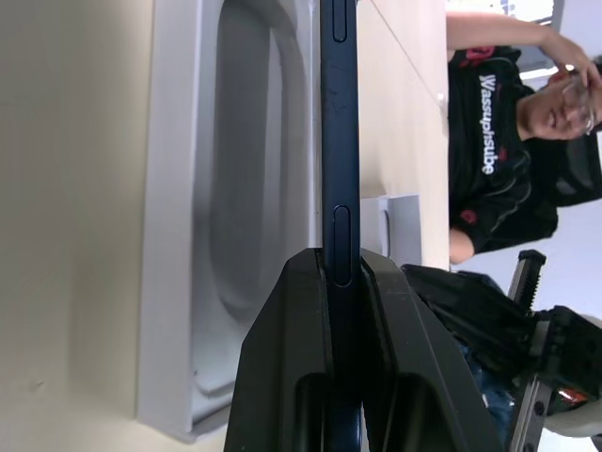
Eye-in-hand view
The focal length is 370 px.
Is the phone seen at x=339, y=141 in front of the spot at x=491, y=322, as seen from the camera? Reply YES or NO.
=> YES.
Is the box seen at x=179, y=188 in front of the spot at x=368, y=17, as seen from the camera? Reply YES or NO.
=> YES.
Is the spot at x=308, y=185 in front of the spot at x=87, y=427, as seen from the camera? Reply YES or NO.
=> NO.
Need depth of the spot at x=161, y=318 from the camera. Measure in inches. Round it. Write numbers in words.
=> Four inches.
Where along the depth axis is the spot at x=119, y=281, counting from the camera (inches)? Round it. Write numbers in words.
=> Four inches.
I'd like the distance from the camera to the spot at x=121, y=24. Measure in inches. Round it. Write numbers in words.
=> Four inches.
Roughly how far is the phone seen at x=339, y=141 from the box seen at x=179, y=188 in the actual scene (inches)? Round it. Write numbers in words.
=> Two inches.
